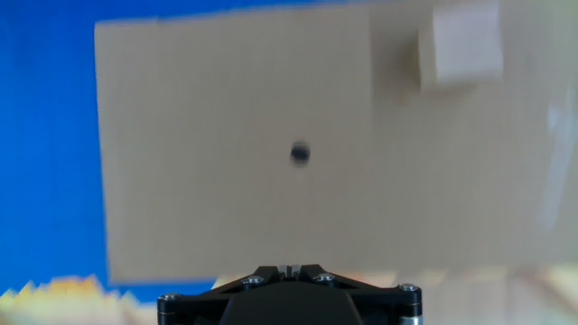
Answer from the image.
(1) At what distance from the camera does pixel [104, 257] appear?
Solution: 452 mm
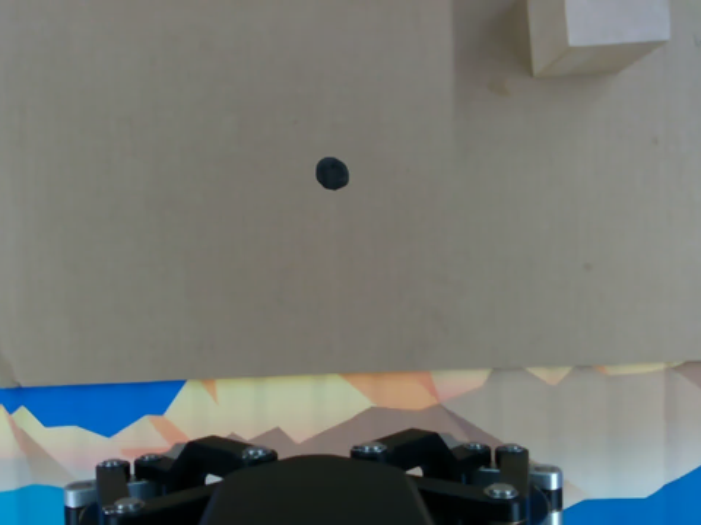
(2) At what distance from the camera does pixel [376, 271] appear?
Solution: 435 mm
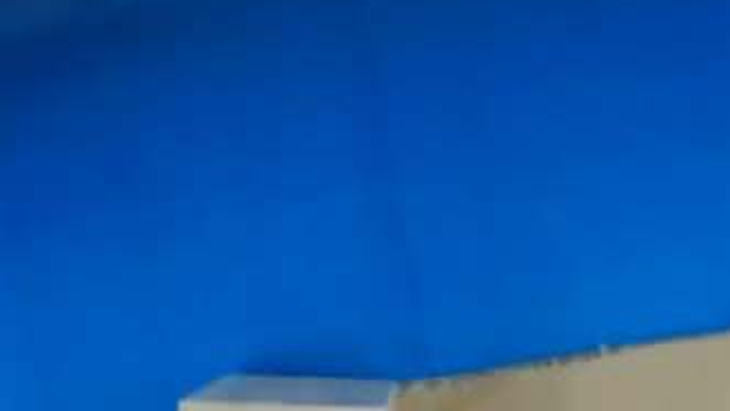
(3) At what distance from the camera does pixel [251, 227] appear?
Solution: 351 mm
